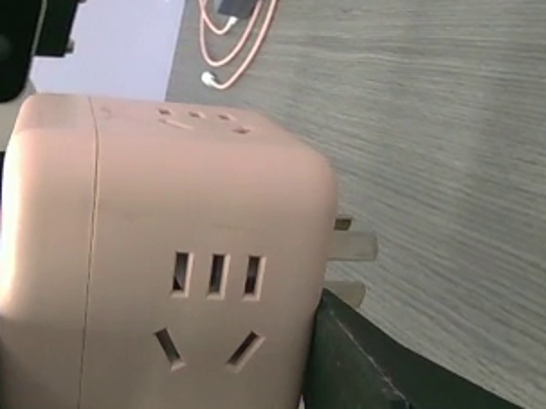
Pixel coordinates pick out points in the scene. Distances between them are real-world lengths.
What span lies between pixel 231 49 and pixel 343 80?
0.19 metres

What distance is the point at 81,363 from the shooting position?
119mm

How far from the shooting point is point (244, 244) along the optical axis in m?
0.12

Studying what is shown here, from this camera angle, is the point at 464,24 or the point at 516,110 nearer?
the point at 516,110

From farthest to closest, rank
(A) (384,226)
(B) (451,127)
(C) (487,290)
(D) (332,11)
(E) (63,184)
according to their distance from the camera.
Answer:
(D) (332,11), (A) (384,226), (B) (451,127), (C) (487,290), (E) (63,184)

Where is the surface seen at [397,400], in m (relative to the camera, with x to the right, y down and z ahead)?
(0.015, 0.024, 0.089)

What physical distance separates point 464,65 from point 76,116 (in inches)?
8.85

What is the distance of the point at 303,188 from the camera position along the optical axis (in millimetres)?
121

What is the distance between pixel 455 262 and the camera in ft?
0.99

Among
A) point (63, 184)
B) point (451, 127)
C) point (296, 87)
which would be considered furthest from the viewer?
point (296, 87)

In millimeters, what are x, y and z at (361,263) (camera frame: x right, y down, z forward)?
(43, 30, 361)

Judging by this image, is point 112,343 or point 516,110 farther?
point 516,110

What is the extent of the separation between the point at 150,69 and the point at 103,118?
0.66 meters

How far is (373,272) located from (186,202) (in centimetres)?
24.6

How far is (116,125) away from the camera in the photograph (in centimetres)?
12.1

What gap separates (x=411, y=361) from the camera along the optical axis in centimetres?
10.4

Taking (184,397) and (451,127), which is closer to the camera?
(184,397)

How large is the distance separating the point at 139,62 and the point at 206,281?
2.212ft

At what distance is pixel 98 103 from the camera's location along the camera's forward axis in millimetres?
137

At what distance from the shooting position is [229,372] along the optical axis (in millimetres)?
127

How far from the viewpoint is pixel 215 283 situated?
12.2 cm

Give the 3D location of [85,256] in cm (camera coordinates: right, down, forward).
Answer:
(-3.1, 0.9, 11.2)

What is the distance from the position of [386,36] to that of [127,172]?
28.2cm
